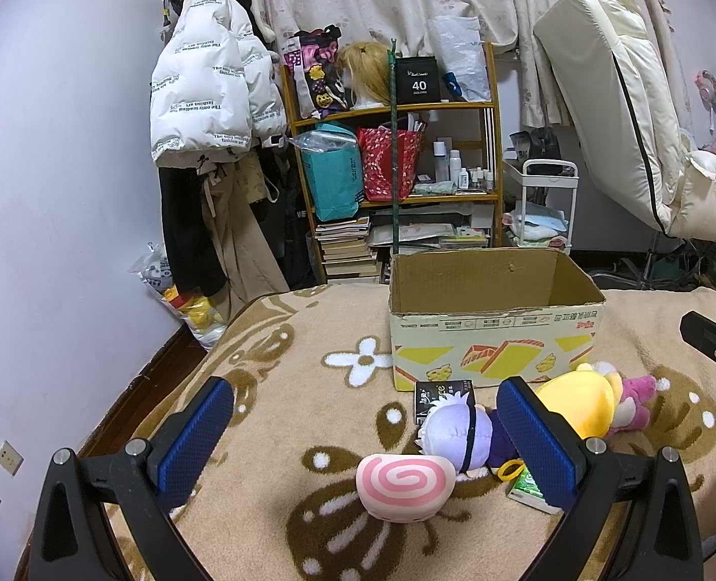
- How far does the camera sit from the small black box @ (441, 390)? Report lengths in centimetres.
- 31.3cm
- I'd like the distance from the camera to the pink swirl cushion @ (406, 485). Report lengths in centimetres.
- 20.4cm
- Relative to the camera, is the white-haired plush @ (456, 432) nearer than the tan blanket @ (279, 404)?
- yes
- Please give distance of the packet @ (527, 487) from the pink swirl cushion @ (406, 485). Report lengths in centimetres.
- 10.8cm
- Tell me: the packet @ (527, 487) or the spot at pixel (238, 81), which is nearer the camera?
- the packet @ (527, 487)
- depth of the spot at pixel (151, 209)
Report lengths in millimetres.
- 971mm
